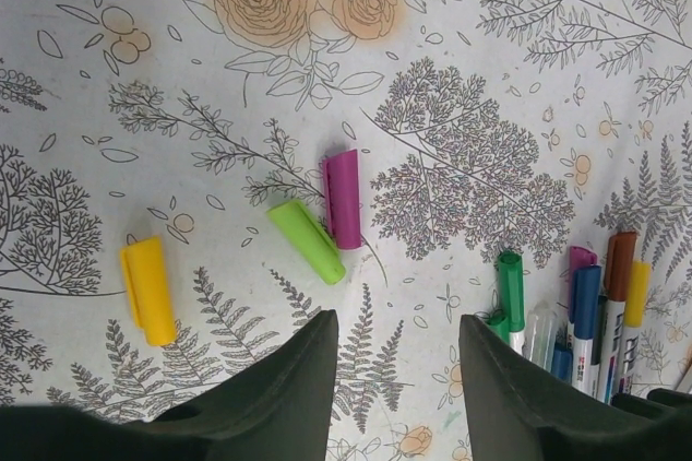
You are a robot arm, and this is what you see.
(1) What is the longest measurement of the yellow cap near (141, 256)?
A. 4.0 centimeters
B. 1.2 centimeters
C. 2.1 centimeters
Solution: A. 4.0 centimeters
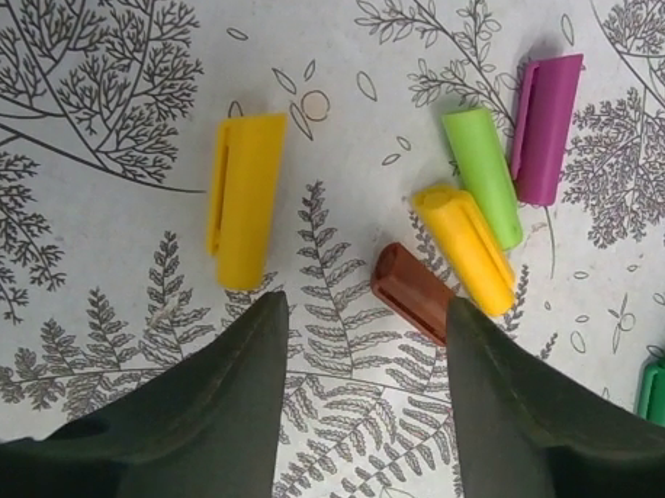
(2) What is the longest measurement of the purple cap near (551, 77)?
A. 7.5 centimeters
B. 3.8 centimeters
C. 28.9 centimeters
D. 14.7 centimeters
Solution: B. 3.8 centimeters
